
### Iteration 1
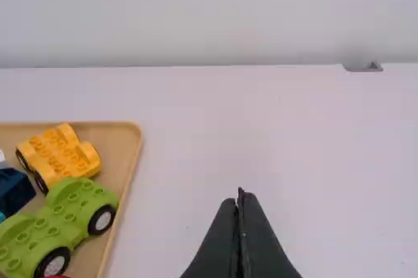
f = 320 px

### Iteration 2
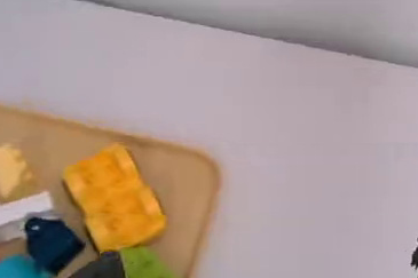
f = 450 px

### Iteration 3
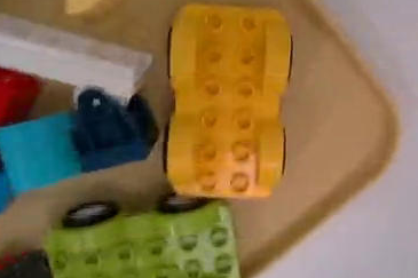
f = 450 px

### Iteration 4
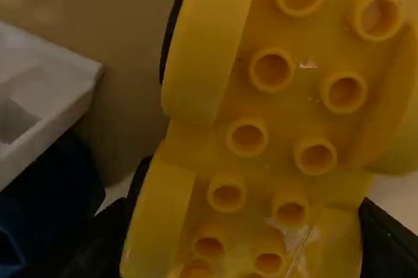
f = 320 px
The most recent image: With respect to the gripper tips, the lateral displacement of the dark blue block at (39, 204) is 4.7 cm to the left.
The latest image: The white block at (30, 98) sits 6.3 cm from the gripper's fingertips.
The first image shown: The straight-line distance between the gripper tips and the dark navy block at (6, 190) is 29.1 cm.
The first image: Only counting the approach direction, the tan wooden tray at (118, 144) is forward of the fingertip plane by 25.2 cm.
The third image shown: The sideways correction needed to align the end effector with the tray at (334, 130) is 3.6 cm to the right.
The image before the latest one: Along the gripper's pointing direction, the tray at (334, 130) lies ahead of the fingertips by 15.0 cm.
